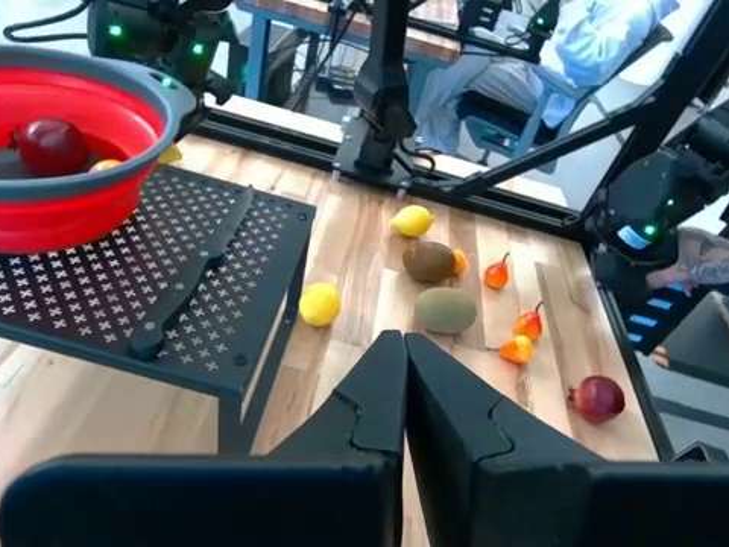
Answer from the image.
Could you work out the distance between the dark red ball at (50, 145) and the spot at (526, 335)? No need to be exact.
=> 20 inches
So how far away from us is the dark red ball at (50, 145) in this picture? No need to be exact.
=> 14 inches
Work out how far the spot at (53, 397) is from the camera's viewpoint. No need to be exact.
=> 16 inches
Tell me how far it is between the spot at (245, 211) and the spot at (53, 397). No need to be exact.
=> 9 inches
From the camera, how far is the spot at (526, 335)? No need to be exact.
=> 23 inches
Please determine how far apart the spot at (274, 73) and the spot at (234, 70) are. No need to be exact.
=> 6 inches
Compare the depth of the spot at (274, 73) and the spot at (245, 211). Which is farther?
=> the spot at (274, 73)
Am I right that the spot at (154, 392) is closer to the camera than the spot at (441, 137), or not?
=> yes
